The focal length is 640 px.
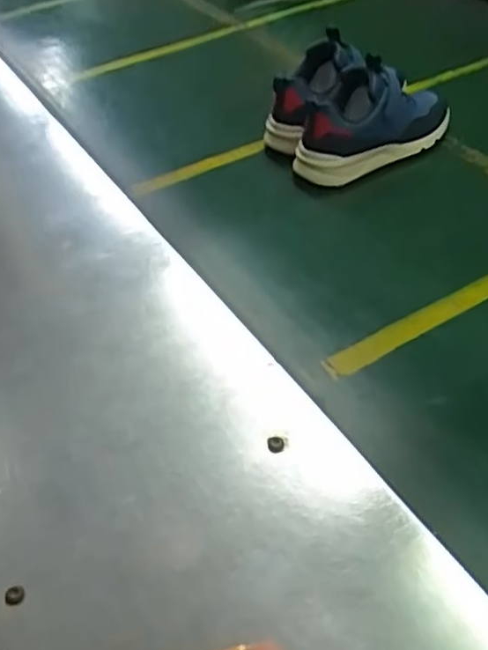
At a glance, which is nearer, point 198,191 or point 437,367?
point 437,367

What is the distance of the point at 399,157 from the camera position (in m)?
0.751

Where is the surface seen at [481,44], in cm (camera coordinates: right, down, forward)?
(38.9, -45.9, 107.3)

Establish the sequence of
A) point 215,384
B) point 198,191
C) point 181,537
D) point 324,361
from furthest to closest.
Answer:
point 198,191 → point 324,361 → point 215,384 → point 181,537

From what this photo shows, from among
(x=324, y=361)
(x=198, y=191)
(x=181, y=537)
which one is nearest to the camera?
(x=181, y=537)

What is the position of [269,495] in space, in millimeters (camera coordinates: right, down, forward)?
(18, 118, 438)

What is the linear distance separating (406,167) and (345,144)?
9.7 centimetres

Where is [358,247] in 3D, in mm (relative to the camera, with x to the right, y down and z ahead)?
(117, -79, 663)

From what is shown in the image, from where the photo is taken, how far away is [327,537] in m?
0.414

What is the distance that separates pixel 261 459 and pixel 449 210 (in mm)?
385

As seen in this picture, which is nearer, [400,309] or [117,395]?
[117,395]

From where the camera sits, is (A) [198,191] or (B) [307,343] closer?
(B) [307,343]

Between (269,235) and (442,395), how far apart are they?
0.857 ft

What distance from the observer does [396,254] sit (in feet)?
2.113

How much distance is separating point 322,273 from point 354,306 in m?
0.052

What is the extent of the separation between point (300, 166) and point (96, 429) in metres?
0.400

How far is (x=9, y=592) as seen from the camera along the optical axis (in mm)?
393

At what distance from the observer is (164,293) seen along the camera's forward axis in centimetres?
58.9

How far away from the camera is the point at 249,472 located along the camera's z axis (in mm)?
451

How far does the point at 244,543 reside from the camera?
0.413 meters

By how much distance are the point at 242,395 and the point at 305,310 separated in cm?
14.2

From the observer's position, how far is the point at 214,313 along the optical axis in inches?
22.33

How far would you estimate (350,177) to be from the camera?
736 mm
